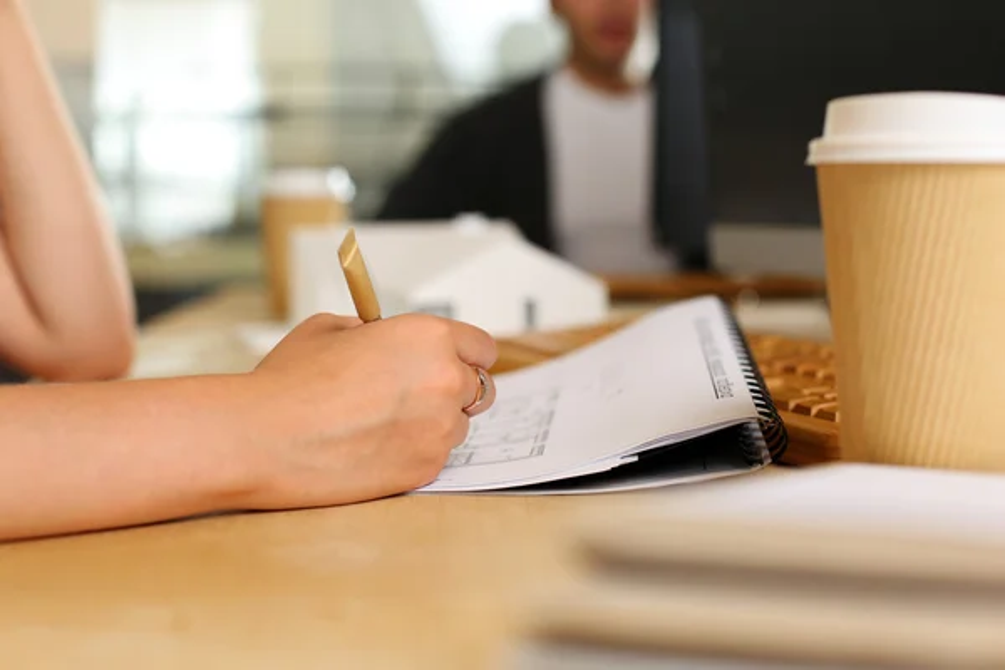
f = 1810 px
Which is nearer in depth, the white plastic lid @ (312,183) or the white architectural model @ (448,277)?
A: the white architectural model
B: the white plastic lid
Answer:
A
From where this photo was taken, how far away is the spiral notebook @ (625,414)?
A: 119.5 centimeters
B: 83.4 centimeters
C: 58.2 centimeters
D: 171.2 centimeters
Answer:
B
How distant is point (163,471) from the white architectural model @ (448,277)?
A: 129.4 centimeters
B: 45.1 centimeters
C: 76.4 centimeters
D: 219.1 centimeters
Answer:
B
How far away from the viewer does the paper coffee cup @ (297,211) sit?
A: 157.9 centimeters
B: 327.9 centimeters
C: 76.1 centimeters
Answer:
A
